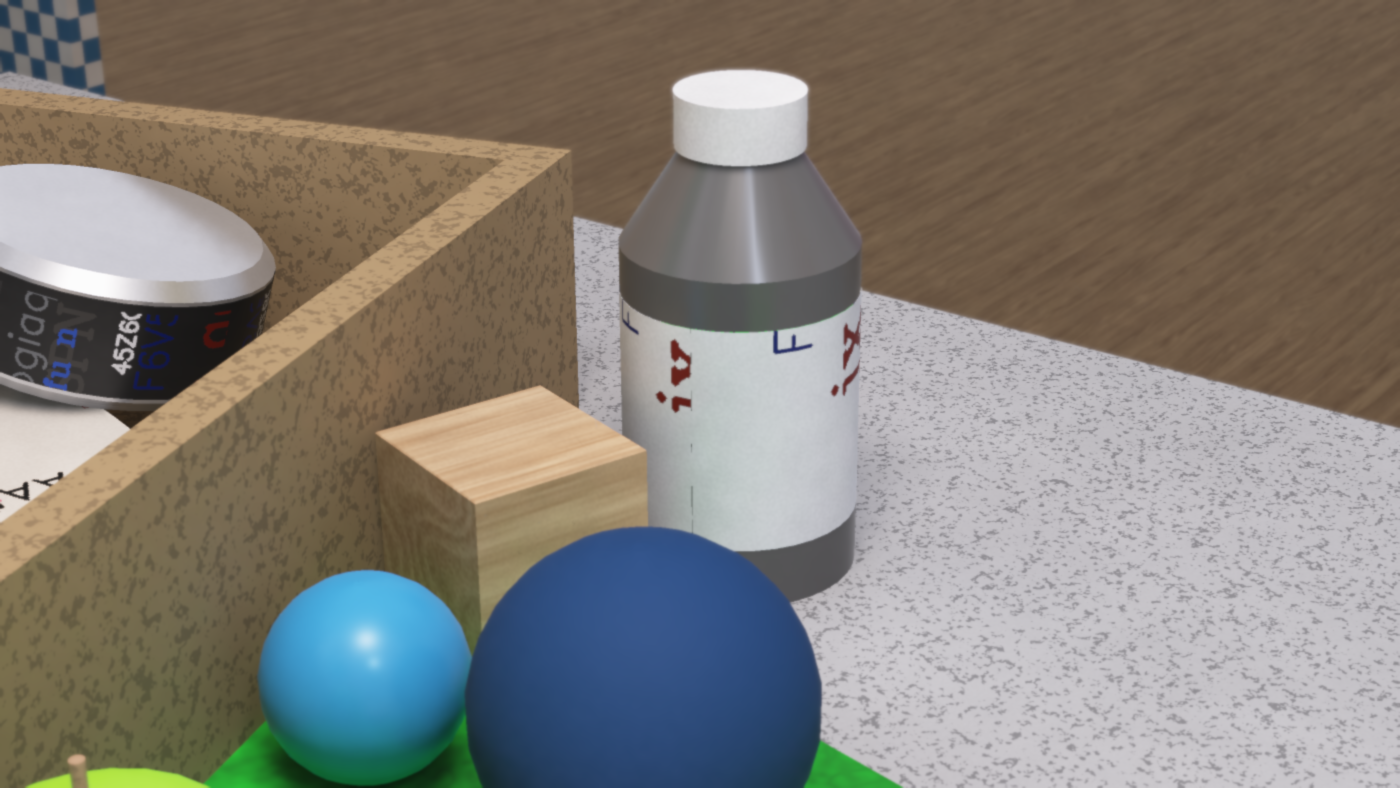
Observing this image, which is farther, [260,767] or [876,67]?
[876,67]

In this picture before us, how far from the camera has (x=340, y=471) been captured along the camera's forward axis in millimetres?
499

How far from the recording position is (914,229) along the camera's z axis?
137.90 inches

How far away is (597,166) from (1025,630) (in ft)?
10.869

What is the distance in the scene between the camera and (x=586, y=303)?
2.301 feet

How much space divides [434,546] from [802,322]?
95 millimetres

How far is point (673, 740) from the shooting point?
0.391 meters

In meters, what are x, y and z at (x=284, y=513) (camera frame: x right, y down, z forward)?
(-0.087, 0.025, 0.477)

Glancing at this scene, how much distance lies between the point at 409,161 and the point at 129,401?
102 millimetres

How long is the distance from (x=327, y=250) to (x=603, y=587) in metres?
0.248

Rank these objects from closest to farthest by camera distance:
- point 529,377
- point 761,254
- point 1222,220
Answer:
point 761,254 < point 529,377 < point 1222,220

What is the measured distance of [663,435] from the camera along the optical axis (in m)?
0.516

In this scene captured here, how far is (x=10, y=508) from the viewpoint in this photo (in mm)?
506

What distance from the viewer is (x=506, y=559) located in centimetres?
48.8

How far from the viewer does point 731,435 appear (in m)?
0.509

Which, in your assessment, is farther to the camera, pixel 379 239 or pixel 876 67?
pixel 876 67

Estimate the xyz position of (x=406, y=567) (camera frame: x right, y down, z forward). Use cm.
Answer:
(-6.7, 3.9, 51.4)
